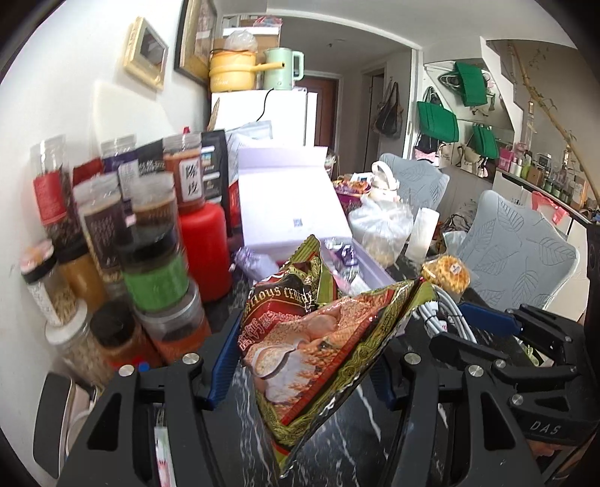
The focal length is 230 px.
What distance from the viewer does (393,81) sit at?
178.1cm

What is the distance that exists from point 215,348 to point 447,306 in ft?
0.515

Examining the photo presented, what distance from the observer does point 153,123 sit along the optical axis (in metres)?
0.449

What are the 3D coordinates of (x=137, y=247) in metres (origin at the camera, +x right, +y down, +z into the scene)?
(-0.142, -0.005, 0.167)

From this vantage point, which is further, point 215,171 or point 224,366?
point 215,171

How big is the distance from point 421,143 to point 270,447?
89.10 inches

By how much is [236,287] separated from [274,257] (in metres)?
0.094

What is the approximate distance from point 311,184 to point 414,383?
51.2cm

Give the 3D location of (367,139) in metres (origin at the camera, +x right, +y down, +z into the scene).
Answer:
(0.971, -1.611, 2.877)

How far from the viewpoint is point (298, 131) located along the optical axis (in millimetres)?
1017

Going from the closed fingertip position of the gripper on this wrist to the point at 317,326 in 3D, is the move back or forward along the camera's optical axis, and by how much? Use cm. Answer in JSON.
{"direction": "back", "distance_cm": 5.3}

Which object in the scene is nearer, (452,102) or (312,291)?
(312,291)

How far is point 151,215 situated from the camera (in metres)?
0.218

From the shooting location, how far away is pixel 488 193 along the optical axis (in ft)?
1.874

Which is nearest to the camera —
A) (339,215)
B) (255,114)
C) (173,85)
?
(339,215)

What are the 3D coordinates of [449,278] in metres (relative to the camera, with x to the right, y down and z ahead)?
(0.301, 0.050, 0.386)

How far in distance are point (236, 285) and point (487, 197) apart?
82.3 centimetres

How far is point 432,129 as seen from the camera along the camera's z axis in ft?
4.859

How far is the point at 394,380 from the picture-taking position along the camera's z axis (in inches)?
2.68

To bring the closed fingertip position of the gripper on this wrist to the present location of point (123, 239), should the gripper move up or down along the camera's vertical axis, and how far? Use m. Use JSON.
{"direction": "up", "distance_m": 0.048}

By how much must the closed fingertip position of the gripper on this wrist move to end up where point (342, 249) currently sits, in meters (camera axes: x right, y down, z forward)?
(0.085, -0.043, 0.305)

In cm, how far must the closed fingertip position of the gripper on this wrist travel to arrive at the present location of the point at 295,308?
3.6

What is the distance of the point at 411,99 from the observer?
1531mm

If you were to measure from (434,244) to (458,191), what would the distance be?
73.2cm

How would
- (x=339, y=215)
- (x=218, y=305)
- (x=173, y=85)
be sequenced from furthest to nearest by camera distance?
(x=173, y=85) → (x=339, y=215) → (x=218, y=305)

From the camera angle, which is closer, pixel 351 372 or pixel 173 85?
pixel 351 372

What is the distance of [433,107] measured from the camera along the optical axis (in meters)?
1.438
